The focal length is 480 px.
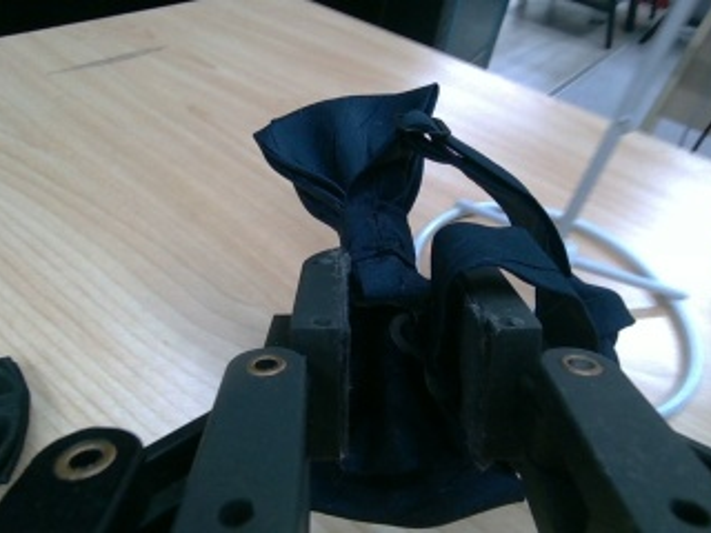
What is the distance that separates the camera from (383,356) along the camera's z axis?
9.4 cm

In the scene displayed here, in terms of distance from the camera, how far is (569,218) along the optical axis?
20.3 cm

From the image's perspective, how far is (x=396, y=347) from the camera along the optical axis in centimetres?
9.4

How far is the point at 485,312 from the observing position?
0.077 m

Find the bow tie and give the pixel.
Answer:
(358, 176)

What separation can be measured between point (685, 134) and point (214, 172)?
1.388 m

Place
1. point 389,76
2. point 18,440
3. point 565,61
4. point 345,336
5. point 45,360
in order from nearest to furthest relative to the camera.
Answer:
point 345,336 → point 18,440 → point 45,360 → point 389,76 → point 565,61

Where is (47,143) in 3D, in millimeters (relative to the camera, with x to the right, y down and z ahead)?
(-169, -68, 264)

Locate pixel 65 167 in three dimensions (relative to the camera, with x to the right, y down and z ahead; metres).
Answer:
(-0.151, -0.052, 0.251)

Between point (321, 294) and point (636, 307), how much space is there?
0.206m

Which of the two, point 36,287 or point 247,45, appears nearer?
point 36,287

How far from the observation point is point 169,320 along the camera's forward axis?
0.191 meters

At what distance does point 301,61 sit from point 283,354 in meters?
0.364

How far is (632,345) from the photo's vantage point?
214 millimetres

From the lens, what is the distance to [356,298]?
9.6 cm

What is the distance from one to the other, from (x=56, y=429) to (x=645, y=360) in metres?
0.229

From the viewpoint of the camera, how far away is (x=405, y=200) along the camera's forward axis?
11.8 centimetres

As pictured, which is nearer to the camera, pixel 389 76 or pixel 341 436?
pixel 341 436
